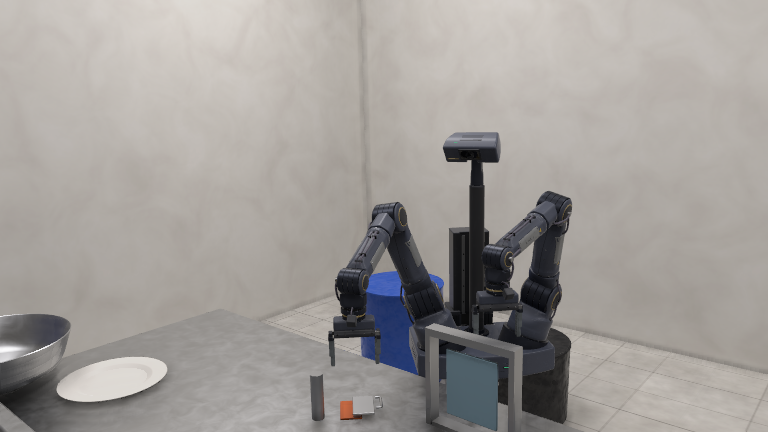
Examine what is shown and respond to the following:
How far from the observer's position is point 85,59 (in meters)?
3.697

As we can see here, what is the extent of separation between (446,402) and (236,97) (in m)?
3.430

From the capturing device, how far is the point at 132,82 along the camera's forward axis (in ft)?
12.911

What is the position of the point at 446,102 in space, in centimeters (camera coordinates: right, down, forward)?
(52.3, -95.0, 503.0)

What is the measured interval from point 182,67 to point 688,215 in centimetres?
356.5

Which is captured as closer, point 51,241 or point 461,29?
point 51,241

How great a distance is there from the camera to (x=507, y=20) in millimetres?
4560

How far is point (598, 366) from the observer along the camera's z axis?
12.970ft

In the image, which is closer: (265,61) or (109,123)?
(109,123)

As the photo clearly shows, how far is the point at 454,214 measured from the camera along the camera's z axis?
515.1 centimetres

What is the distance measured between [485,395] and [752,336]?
312.5cm

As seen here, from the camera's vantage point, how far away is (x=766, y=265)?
12.117ft

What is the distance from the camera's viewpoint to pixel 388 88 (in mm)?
5410

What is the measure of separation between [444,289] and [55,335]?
145.14 inches

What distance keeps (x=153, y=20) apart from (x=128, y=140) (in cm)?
82.0

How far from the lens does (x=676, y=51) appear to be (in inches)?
151.06

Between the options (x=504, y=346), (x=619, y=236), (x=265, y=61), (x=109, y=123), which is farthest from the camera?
(x=265, y=61)

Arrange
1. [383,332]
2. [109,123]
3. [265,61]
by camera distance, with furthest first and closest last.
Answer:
[265,61] → [109,123] → [383,332]

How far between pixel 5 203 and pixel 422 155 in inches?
123.61

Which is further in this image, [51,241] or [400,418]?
[51,241]

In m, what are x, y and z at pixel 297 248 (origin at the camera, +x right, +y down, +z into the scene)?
(-0.745, 0.280, 5.180)

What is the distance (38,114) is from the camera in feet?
11.573

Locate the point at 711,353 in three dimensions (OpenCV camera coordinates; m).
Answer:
(2.167, 0.910, 3.977)
